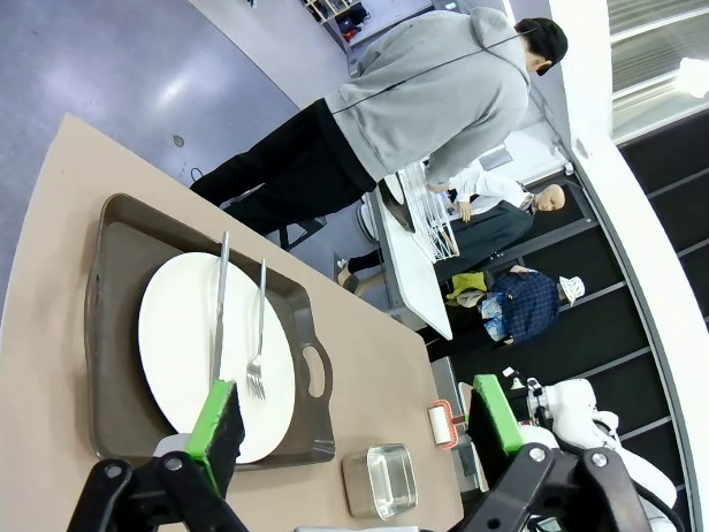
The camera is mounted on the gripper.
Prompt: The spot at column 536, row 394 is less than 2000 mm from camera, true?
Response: yep

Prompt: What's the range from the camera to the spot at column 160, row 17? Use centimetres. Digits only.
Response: 192.9

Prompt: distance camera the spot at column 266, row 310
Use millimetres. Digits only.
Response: 573

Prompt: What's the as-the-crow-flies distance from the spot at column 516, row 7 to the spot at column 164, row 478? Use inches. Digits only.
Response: 150.1

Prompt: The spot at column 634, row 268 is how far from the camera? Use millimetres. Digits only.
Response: 3625

